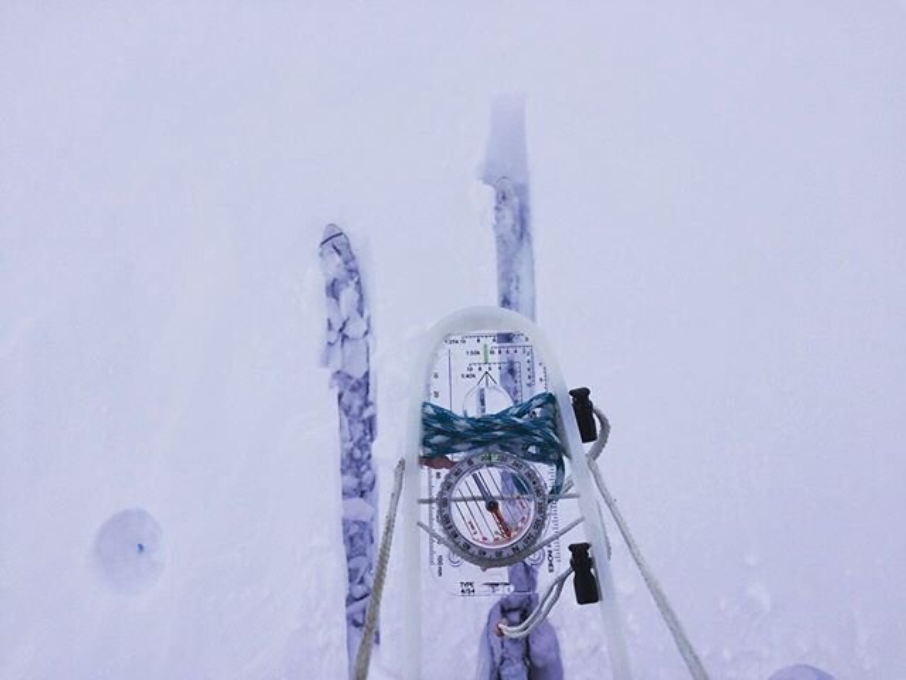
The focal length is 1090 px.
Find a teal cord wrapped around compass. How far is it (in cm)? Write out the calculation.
Position in the image: (500, 432)
Edge pixels: (422, 428), (559, 438)
Size in the image = √((559 - 422)² + (438 - 428)²) = 137 px
True size ≈ 6.4 cm
Depth = focal length × true size / size in the image = 1090 × 6.4 / 137 = 50.9 cm
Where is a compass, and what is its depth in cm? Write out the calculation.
Position in the image: (493, 507)
Edge pixels: (486, 449), (500, 565)
Size in the image = √((500 - 486)² + (565 - 449)²) = 117 px
True size ≈ 5.5 cm
Depth = focal length × true size / size in the image = 1090 × 5.5 / 117 = 51.2 cm
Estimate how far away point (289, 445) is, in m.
0.607
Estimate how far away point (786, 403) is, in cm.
60.6
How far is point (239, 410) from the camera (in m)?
0.612
